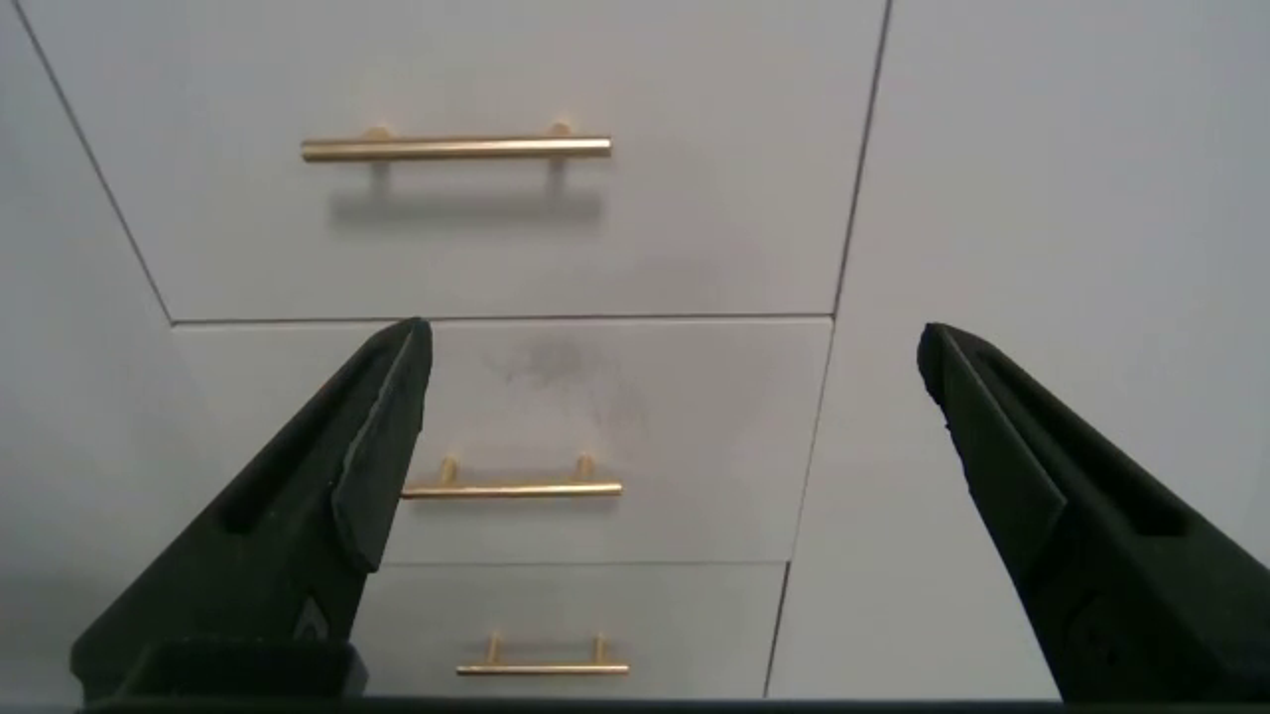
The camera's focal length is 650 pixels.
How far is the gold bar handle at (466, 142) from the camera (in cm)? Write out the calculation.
Actual size ≈ 14.2 cm
Edge pixels: (302, 144), (610, 141)
Size in the image = √((610 - 302)² + (144 - 141)²) = 308 px
Distance from the camera = focal length · actual size / size in the image = 650 · 14.2 / 308 = 30.0 cm
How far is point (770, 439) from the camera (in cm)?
45.4
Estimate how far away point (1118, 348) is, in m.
0.418
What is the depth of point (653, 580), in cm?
55.3
